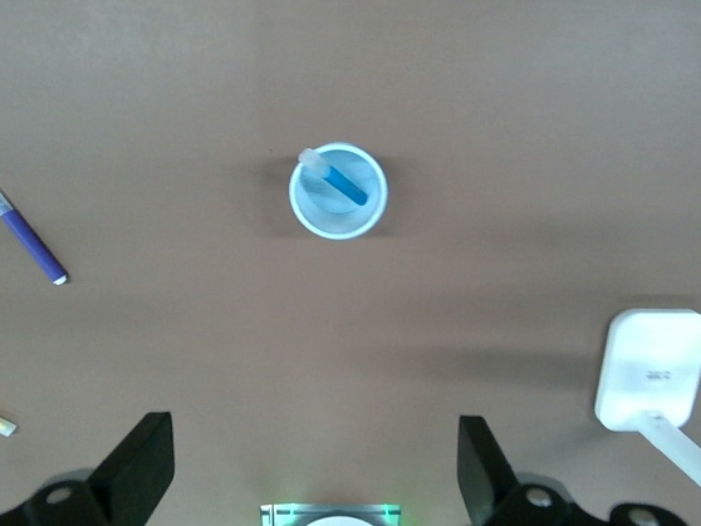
Input: Estimate depth: the spot at (185, 47). Give it in mm. Return JSON.
Output: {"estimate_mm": 498}
Input: Depth to the spot at (88, 32), please. Give it in mm. Return JSON.
Output: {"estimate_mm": 491}
Input: What's the range from the camera to the spot at (603, 266) (mm)? Return JSON.
Output: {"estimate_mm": 581}
Input: The spot at (574, 246) — depth (mm)? Return JSON.
Output: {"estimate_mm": 572}
Input: Find how much deeper the spot at (285, 461) is than the spot at (37, 123) in this image. Give it in mm. Return JSON.
Output: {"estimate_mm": 141}
Input: What is the true 3D distance from the spot at (285, 461) to the spot at (37, 123) (mm)? Return JSON.
Output: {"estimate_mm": 508}
Input: Please determine how far apart the spot at (88, 32) and the spot at (574, 246) are. Give it in mm. Return JSON.
Output: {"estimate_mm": 584}
Input: the depth at the spot at (621, 97) (mm)? Return JSON.
Output: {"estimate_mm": 520}
